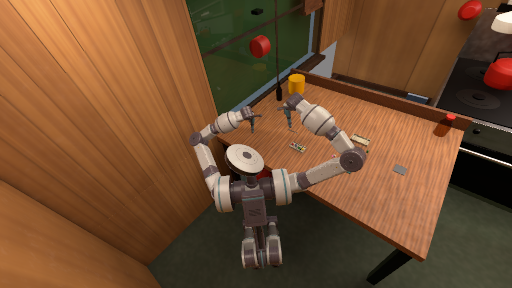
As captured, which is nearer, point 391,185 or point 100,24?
point 100,24

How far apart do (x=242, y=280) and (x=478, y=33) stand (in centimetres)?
375.7

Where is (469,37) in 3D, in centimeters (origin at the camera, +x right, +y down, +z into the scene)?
(253.9, -126.7, 253.8)

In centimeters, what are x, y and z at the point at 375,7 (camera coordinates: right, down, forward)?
(179.5, -205.0, 320.5)

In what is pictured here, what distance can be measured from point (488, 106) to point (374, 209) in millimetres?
1696

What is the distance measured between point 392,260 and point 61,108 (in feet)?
7.30

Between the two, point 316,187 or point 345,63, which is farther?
point 345,63

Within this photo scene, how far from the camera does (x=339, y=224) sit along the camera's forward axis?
7.490 ft

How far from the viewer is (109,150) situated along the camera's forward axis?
4.610 feet

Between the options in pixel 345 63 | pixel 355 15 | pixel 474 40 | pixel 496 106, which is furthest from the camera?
pixel 345 63

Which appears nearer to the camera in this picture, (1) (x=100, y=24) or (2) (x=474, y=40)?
(1) (x=100, y=24)

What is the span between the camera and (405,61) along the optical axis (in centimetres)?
337.0

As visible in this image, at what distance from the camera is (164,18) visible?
1326mm

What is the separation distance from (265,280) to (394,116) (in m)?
1.99

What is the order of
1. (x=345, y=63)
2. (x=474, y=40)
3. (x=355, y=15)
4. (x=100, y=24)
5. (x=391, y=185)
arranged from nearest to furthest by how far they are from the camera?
(x=100, y=24) < (x=391, y=185) < (x=474, y=40) < (x=355, y=15) < (x=345, y=63)

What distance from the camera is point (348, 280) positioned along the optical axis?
1.93 m

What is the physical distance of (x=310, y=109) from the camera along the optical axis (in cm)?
113.7

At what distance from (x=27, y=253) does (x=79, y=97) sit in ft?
2.51

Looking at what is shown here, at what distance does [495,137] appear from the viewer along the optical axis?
1898 mm

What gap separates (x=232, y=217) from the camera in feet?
8.06

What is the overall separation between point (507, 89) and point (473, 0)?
1.14 metres

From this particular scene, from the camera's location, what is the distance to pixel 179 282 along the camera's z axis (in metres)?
2.05

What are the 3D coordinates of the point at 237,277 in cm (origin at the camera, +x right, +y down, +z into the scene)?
(-17.6, 127.2, 203.3)
